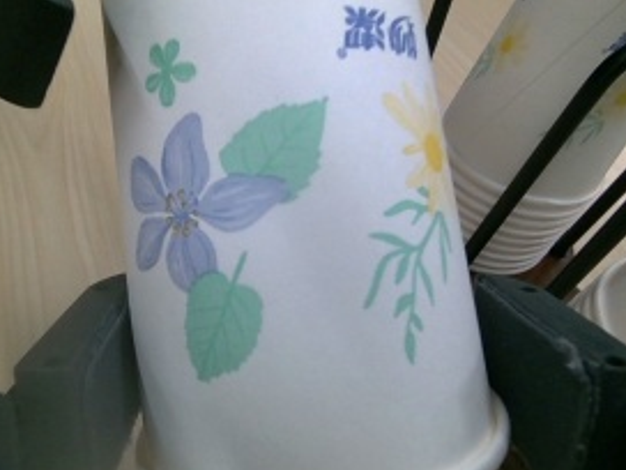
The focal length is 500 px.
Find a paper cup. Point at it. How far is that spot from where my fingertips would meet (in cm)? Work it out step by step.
Where the fingertips would meet: at (305, 302), depth ≈ 11.2 cm
Paper cup: at (325, 422), depth ≈ 6.8 cm
Forward = object depth - fingertip depth = 6.8 - 11.2 = -4.4 cm
Right of the fingertips ≈ -0.1 cm
Down from the fingertips ≈ 1.4 cm
Straight-line distance = √(forward² + right² + down²) = √((-4.4)² + (-0.1)² + 1.4²) = 4.6 cm
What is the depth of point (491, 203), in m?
0.20
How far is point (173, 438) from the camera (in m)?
0.08
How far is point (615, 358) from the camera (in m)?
0.07
